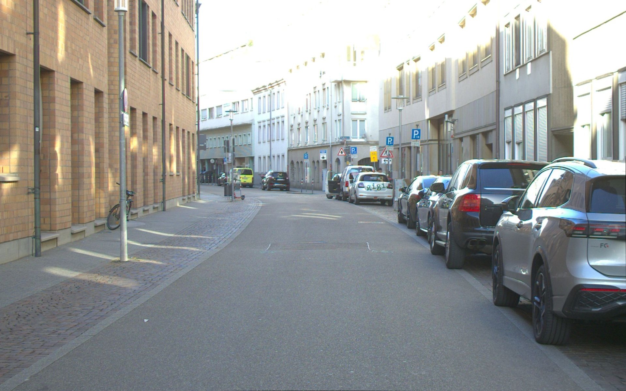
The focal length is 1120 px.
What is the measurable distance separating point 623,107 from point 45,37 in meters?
10.5

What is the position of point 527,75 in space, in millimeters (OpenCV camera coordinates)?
(5877, -3124, 30357)

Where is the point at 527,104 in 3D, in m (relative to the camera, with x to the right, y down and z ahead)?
(5.87, -2.34, 30.36)

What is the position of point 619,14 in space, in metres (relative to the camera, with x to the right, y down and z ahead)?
(5.76, -3.30, 20.86)

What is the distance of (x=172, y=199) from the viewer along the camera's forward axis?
139 feet

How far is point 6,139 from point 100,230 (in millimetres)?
6822

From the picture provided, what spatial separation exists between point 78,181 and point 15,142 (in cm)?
409

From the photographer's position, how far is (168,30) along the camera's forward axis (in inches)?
1636

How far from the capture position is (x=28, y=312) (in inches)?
482

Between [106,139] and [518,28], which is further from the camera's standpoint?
[518,28]

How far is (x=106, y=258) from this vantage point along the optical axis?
767 inches

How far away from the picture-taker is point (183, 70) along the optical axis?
156ft

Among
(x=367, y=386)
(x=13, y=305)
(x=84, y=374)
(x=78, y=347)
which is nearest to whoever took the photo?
(x=367, y=386)

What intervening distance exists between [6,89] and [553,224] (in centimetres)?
1192

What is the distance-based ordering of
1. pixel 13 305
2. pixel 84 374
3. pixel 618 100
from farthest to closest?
pixel 618 100 > pixel 13 305 > pixel 84 374

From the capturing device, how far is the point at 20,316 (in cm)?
1202

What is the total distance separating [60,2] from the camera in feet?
70.8

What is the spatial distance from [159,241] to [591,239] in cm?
1613

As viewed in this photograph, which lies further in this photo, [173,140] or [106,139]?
[173,140]

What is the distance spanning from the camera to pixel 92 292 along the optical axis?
46.1 feet

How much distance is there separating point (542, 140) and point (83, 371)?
21.6m

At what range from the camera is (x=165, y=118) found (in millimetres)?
41518

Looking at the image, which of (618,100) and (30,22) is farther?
(618,100)
